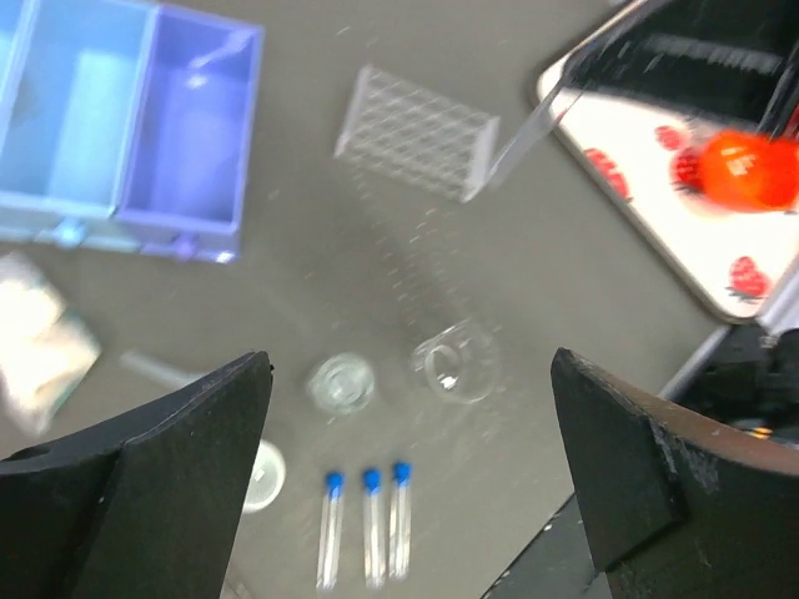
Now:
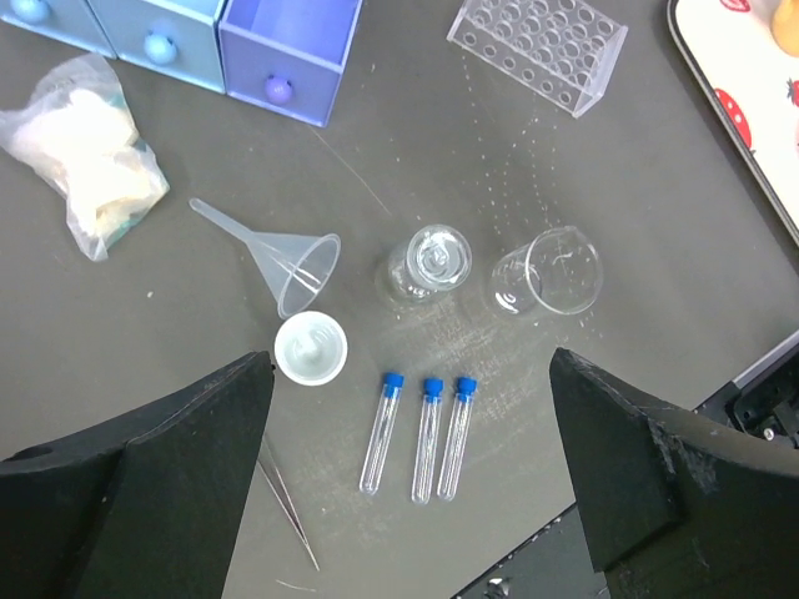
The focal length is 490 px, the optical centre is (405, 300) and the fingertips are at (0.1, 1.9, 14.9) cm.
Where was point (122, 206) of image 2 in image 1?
[59, 380]
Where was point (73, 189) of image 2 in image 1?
[9, 378]
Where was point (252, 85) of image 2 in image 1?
[161, 244]
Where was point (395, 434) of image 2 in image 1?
[345, 527]
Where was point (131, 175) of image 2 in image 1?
[61, 352]
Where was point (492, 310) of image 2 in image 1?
[416, 394]
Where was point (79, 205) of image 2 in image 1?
[17, 390]
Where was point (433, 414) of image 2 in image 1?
[375, 504]
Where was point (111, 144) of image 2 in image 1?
[39, 327]
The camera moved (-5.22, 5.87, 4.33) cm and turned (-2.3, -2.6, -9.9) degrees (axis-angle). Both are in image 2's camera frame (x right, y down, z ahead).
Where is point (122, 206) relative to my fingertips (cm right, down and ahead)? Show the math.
Match in image 1: (59, 380)
Lens distortion: small
Without the rotation = (59, 380) rotated by (2.3, 2.6, 9.9) degrees = (86, 301)
Parallax in y = 301 - 206 = 95 px
Pixels from centre = 301 - 300 = 1 px
Depth = (focal length * move down - pixels from centre * move ahead) / parallax = (490 * 5.87 - 1 * 4.33) / 95 = (2876.3 - 4.33) / 95 = 2871.97 / 95 = 30.2 cm
Right of the camera: about -17.6 cm
Down from the camera: about -5.9 cm
From the fingertips = (right, down, depth) - fingertips = (-17.6, -5.9, 30.2) - (0.1, 1.9, 14.9) = (-17.7, -7.8, 15.3) cm
Between the fingers? no
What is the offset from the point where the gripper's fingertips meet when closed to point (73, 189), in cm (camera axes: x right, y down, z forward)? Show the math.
Match in image 1: (9, 378)
Lens distortion: small
Without the rotation = (9, 378) rotated by (2.3, 2.6, 9.9) degrees = (40, 291)
Parallax in y = 291 - 189 = 102 px
Pixels from centre = 291 - 300 = -9 px
Depth = (focal length * move down - pixels from centre * move ahead) / parallax = (490 * 5.87 - (-9) * 4.33) / 102 = (2876.3 - (-38.97)) / 102 = 2915.27 / 102 = 28.6 cm
Right of the camera: about -19.7 cm
Down from the camera: about -6.6 cm
From the fingertips = (right, down, depth) - fingertips = (-19.7, -6.6, 28.6) - (0.1, 1.9, 14.9) = (-19.8, -8.5, 13.7) cm
Between the fingers? no
